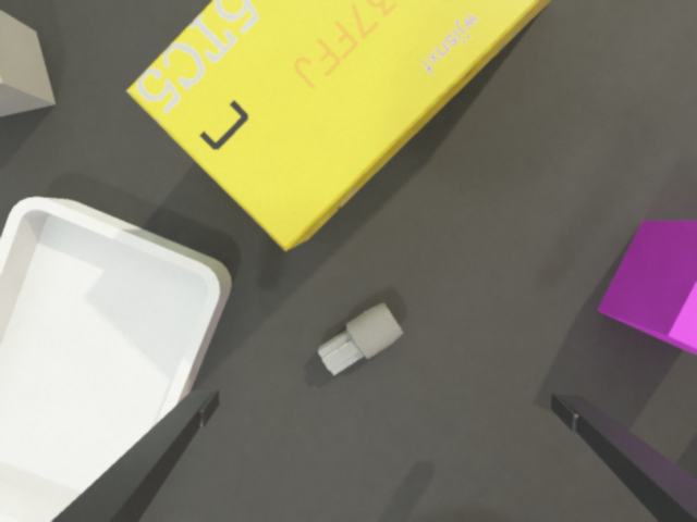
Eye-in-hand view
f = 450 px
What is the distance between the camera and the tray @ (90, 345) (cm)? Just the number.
18.6
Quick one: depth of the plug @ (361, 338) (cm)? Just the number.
17.6
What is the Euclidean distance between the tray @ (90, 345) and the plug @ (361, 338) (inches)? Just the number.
4.5
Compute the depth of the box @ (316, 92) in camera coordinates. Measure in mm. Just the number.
111
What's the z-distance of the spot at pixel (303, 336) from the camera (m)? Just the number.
0.190
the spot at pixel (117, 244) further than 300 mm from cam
no
